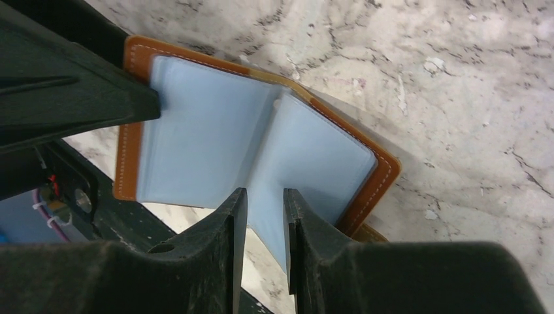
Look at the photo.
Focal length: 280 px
> What's the camera's distance to the spot at (462, 59)? Tell me briefly.
That's 11.8 cm.
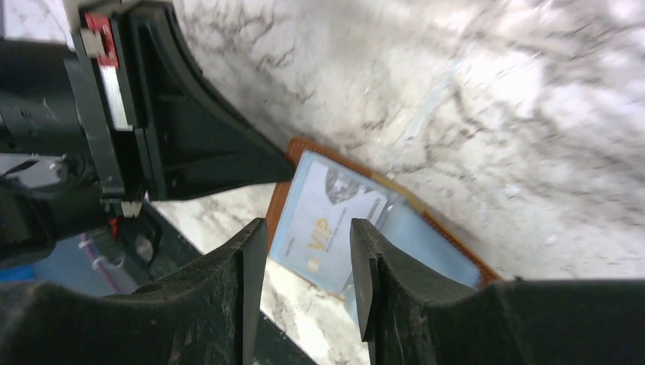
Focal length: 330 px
> What's the camera's distance to the spot at (370, 122)? Tell me briefly.
That's 20.5 cm.
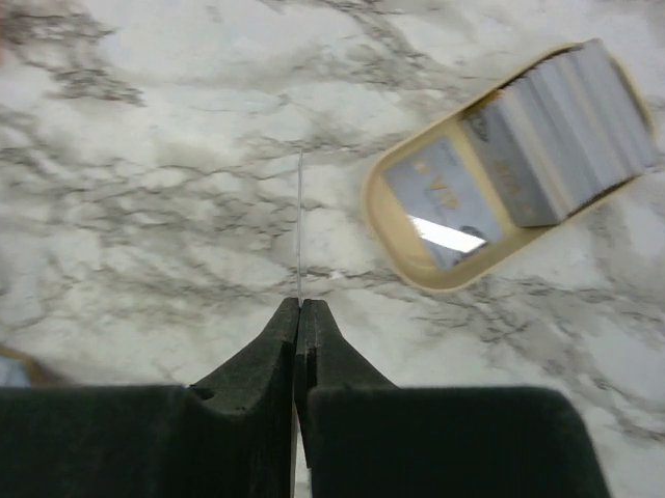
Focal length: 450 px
> What's the camera's distance to the spot at (335, 363)? Tell me briefly.
That's 8.9 cm.
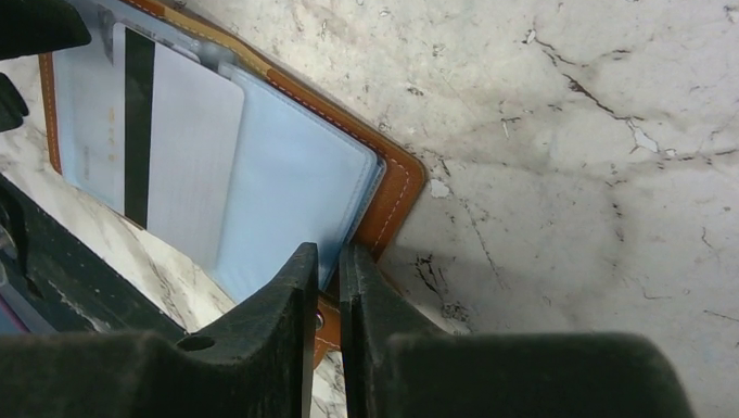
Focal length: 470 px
> What's the camera's distance to the spot at (591, 345)? Tell me briefly.
That's 3.5 cm.
